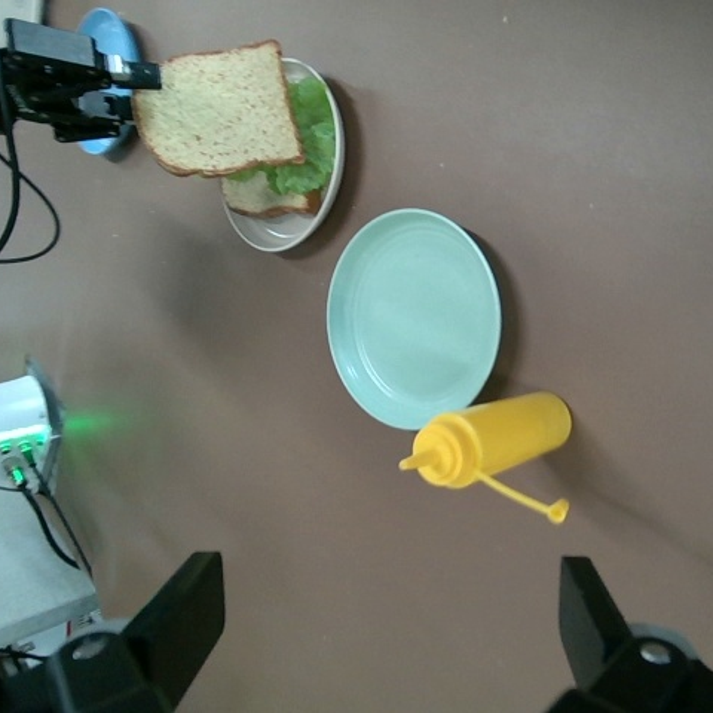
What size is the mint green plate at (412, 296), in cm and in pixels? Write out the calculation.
Physical span ≈ 19.6 cm
Edges: (413, 210), (413, 428)
Span in pixels = 428 − 210 = 218 px
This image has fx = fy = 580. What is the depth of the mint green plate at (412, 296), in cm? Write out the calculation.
Distance = focal length × physical span / span in pixels = 580 × 19.6 / 218 = 52.1 cm
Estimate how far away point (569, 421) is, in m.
0.45
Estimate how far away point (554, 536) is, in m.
0.47
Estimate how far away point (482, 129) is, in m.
0.49
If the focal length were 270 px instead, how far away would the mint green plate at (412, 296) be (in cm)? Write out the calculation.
Distance = focal length × physical span / span in pixels = 270 × 19.6 / 218 = 24.3 cm
